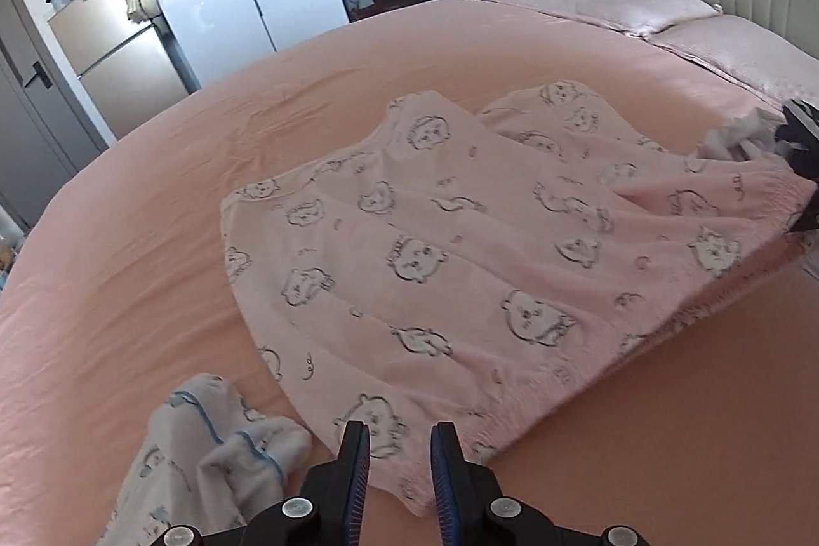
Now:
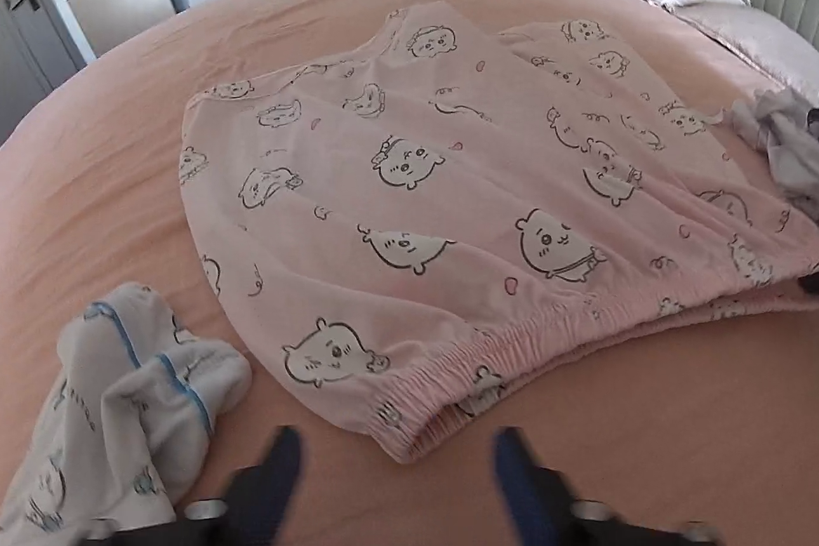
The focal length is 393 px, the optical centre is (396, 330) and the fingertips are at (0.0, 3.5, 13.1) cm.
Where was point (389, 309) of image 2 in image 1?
[414, 392]
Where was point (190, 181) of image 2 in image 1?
[239, 280]
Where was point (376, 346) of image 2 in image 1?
[405, 418]
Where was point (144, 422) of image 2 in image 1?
[230, 483]
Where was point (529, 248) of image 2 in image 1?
[514, 323]
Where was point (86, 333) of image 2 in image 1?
[177, 418]
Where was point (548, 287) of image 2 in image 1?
[526, 364]
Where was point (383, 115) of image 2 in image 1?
[394, 211]
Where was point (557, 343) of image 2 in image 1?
[534, 412]
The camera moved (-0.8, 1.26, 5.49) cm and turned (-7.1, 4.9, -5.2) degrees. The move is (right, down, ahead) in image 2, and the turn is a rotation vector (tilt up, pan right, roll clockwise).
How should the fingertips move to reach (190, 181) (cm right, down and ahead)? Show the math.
Match in image 1: (239, 280)
Lens distortion: too large to triangulate
Estimated depth ≈ 23.5 cm
Right of the camera ≈ -14.5 cm
Down from the camera ≈ -10.5 cm
From the fingertips = (right, down, depth) − fingertips = (-14.5, -10.5, 23.5) − (0.0, 3.5, 13.1) = (-14.5, -14.0, 10.4) cm
Between the fingers? no
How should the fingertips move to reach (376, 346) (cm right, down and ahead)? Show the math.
Match in image 1: (405, 418)
Lens distortion: too large to triangulate
Estimated depth ≈ 16.1 cm
Right of the camera = (x − centre x) × depth / focal length = (376 − 396) × 16.1 / 393 = -0.8 cm
Down from the camera = (y − centre y) × depth / focal length = (346 − 330) × 16.1 / 393 = 0.7 cm
From the fingertips = (right, down, depth) − fingertips = (-0.8, 0.7, 16.1) − (0.0, 3.5, 13.1) = (-0.8, -2.8, 3.0) cm
Between the fingers? no
